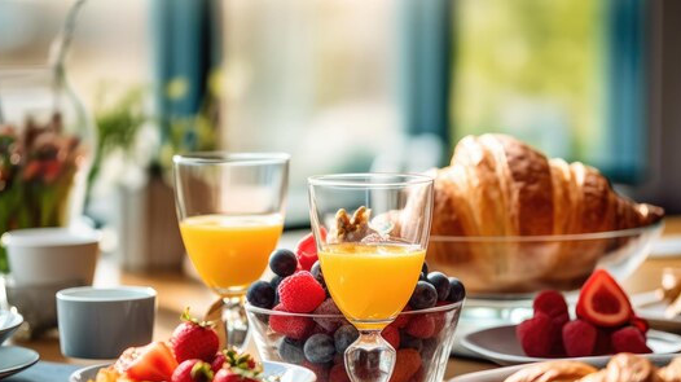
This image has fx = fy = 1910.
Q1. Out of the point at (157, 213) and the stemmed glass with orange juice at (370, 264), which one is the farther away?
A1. The point at (157, 213)

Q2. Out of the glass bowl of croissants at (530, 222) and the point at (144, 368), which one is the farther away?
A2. The glass bowl of croissants at (530, 222)

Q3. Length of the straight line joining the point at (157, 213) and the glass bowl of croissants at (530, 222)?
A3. About 66.7 centimetres

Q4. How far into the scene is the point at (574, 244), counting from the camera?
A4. About 167.6 centimetres

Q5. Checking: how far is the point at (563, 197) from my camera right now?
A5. About 171.6 centimetres

